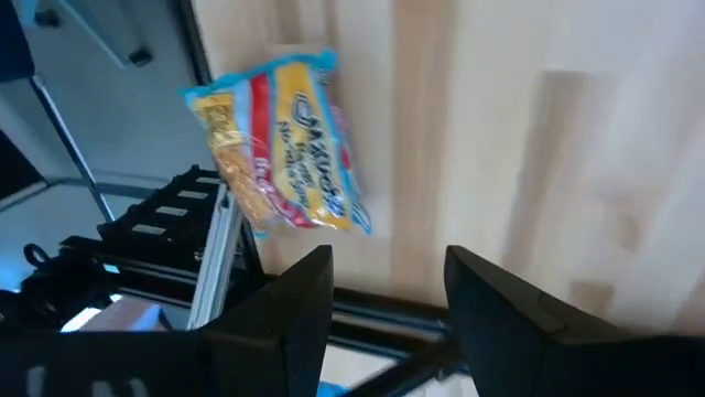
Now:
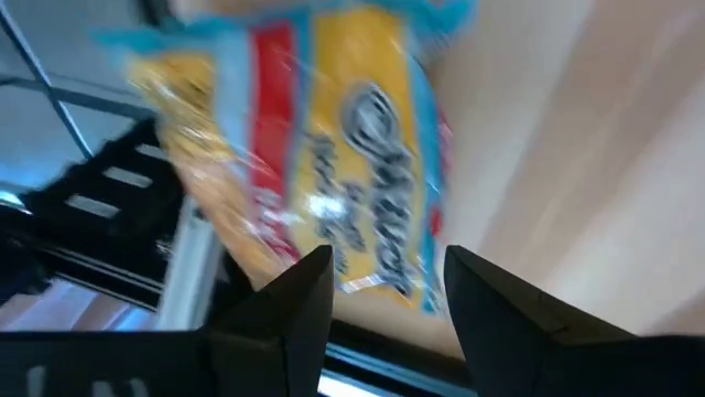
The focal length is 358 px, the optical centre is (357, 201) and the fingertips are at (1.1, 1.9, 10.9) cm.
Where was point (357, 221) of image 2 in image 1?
[305, 163]
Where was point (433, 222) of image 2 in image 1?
[343, 157]
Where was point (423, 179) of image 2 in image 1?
[328, 130]
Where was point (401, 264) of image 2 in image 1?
[331, 186]
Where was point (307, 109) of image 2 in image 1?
[276, 111]
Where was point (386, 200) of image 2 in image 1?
[316, 147]
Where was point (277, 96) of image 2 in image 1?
[261, 107]
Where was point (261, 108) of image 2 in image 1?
[255, 114]
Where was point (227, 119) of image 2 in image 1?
[240, 121]
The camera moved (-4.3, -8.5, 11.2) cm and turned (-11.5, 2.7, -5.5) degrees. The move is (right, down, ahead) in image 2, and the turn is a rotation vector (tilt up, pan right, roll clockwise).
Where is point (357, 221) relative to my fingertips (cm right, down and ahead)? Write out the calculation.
Same point in image 1: (305, 163)
Lens distortion: small
Corrected for the turn = (305, 163) rotated by (11.5, -2.7, 5.5) degrees = (293, 81)
Disparity in y = 81 - 221 = -140 px
Pixels from centre = 81 - 201 = -120 px
Depth = (focal length * move down - pixels from centre * move ahead) / disparity = (358 * (-8.5) - (-120) * 11.2) / (-140) = (-3043 - (-1344)) / (-140) = -1699 / (-140) = 12.1 cm
Right of the camera = (x - centre x) * depth / focal length = (357 - 357) * 12.1 / 358 = 0.0 cm
Down from the camera = (y - centre y) * depth / focal length = (221 - 201) * 12.1 / 358 = 0.7 cm
From the fingertips = (right, down, depth) - fingertips = (0.0, 0.7, 12.1) - (1.1, 1.9, 10.9) = (-1.1, -1.2, 1.2) cm
Would the fingertips close on that exact spot? no
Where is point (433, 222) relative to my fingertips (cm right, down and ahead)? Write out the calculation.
Same point in image 1: (343, 157)
Lens distortion: small
Corrected for the turn = (343, 157) rotated by (11.5, -2.7, 5.5) degrees = (333, 79)
Disparity in y = 79 - 222 = -143 px
Pixels from centre = 79 - 201 = -122 px
Depth = (focal length * move down - pixels from centre * move ahead) / disparity = (358 * (-8.5) - (-122) * 11.2) / (-143) = (-3043 - (-1366.4)) / (-143) = -1676.6 / (-143) = 11.7 cm
Right of the camera = (x - centre x) * depth / focal length = (433 - 357) * 11.7 / 358 = 2.5 cm
Down from the camera = (y - centre y) * depth / focal length = (222 - 201) * 11.7 / 358 = 0.7 cm
From the fingertips = (right, down, depth) - fingertips = (2.5, 0.7, 11.7) - (1.1, 1.9, 10.9) = (1.4, -1.2, 0.8) cm
Would the fingertips close on that exact spot? maybe
